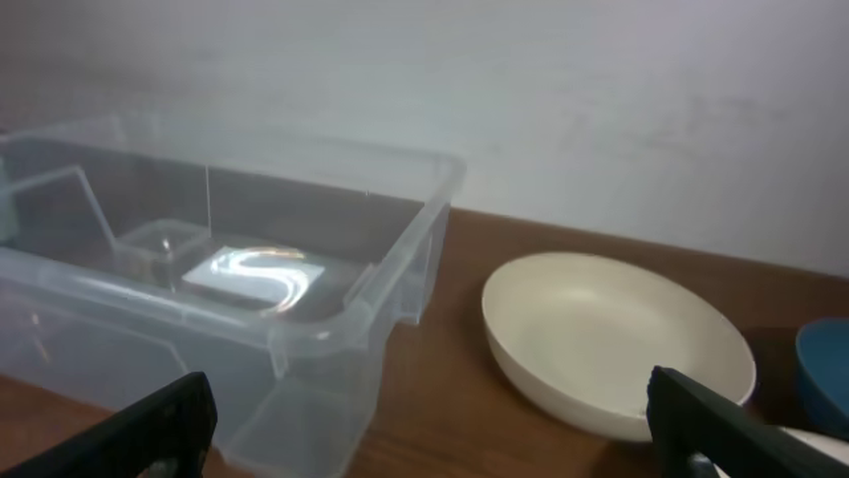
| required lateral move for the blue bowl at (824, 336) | right |
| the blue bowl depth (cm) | 35.3 |
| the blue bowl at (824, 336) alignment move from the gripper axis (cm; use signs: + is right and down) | 33.2, 15.0 |
